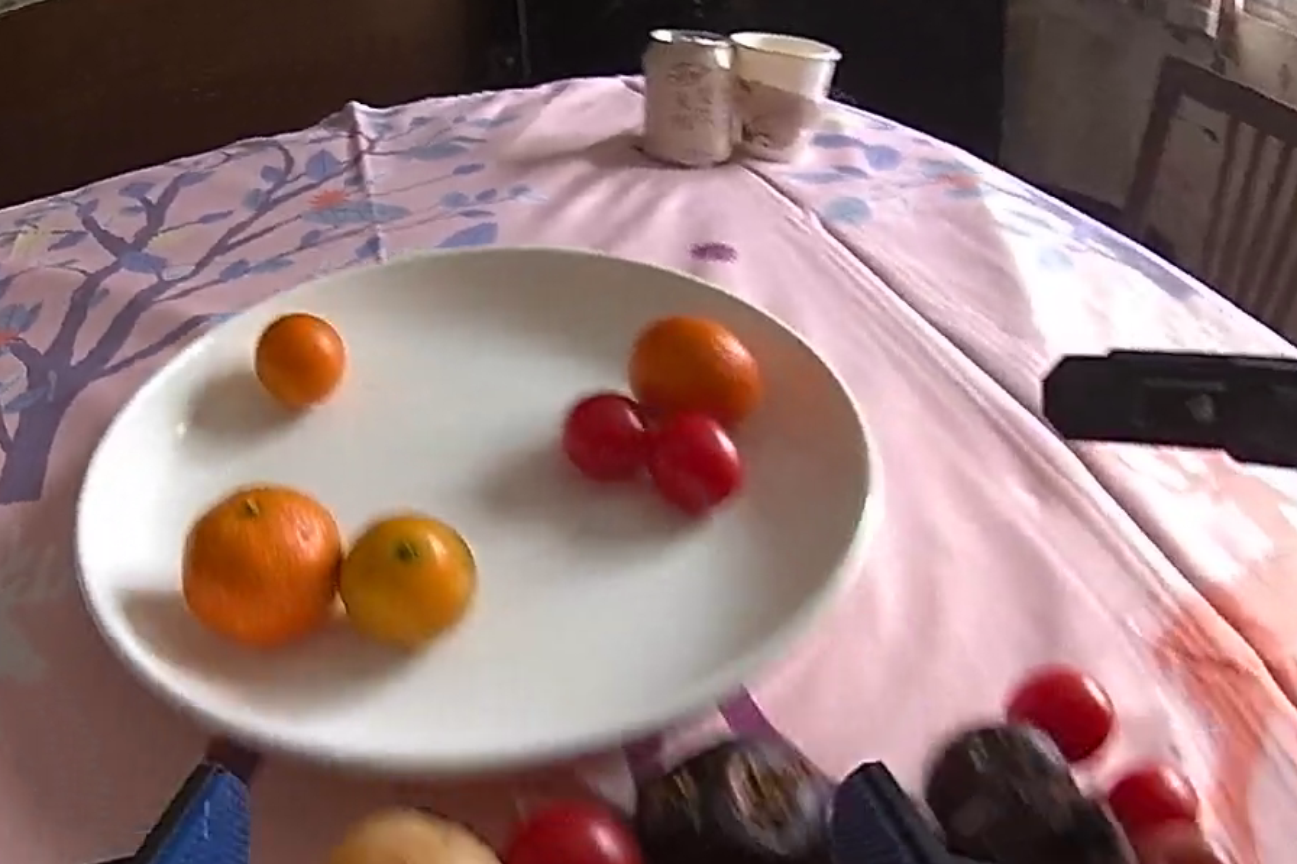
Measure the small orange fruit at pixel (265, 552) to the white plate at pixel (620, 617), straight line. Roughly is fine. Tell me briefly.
Straight line: 10 centimetres.

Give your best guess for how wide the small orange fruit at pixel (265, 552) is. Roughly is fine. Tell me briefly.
The small orange fruit at pixel (265, 552): about 4 centimetres.

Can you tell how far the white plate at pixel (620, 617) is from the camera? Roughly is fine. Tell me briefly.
26 centimetres, roughly.

